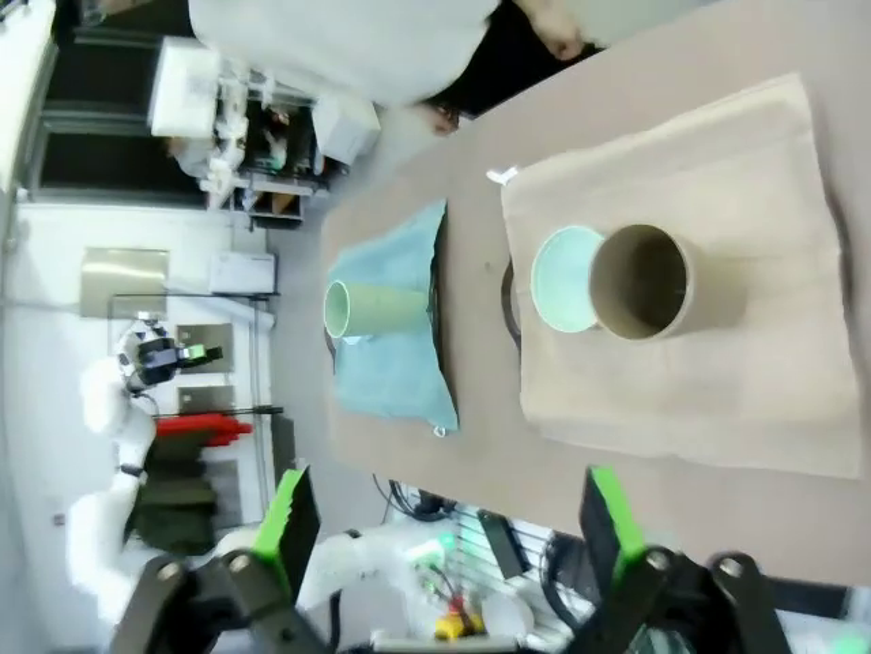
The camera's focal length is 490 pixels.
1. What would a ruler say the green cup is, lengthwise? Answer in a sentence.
The estimate for the length of the green cup is 16.4 cm.
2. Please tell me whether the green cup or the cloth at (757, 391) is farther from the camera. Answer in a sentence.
When the green cup and the cloth at (757, 391) are compared by camera distance, the farther is the green cup.
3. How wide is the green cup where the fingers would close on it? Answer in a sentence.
A grasp on the green cup requires a jaw opening of about 7.6 cm.
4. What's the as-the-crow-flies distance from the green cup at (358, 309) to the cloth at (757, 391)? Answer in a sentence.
The distance from the green cup at (358, 309) to the cloth at (757, 391) is 55.0 cm.
